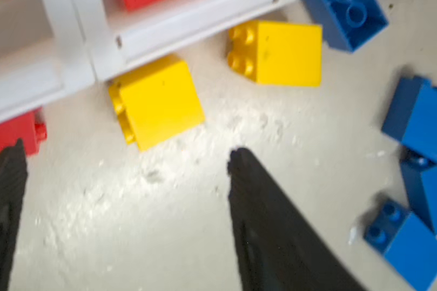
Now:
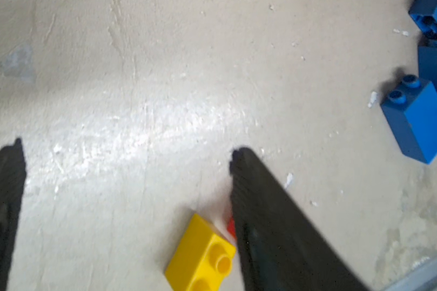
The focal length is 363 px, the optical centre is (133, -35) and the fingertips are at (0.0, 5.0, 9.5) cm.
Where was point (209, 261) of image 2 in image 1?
out of view
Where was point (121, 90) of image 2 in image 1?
out of view
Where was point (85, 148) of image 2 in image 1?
out of view
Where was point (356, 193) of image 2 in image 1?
out of view
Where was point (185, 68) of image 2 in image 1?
[139, 279]
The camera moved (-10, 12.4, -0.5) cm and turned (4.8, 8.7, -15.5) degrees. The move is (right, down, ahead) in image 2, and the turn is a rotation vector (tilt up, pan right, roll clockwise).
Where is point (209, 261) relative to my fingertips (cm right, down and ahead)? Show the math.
In image 1: out of view, so can't triangulate
Depth ~ 17.1 cm
Right of the camera ~ 3.6 cm
Down from the camera ~ 13.1 cm
Offset = (right, down, depth) - fingertips = (3.6, 13.1, 17.1) - (0.0, 5.0, 9.5) = (3.6, 8.1, 7.6) cm
Would the fingertips close on that exact spot? no
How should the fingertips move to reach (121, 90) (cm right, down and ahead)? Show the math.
In image 1: out of view, so can't triangulate
Depth ~ 18.0 cm
Right of the camera ~ -0.6 cm
Down from the camera ~ 5.9 cm
Offset = (right, down, depth) - fingertips = (-0.6, 5.9, 18.0) - (0.0, 5.0, 9.5) = (-0.6, 0.9, 8.5) cm
Would the fingertips close on that exact spot? no
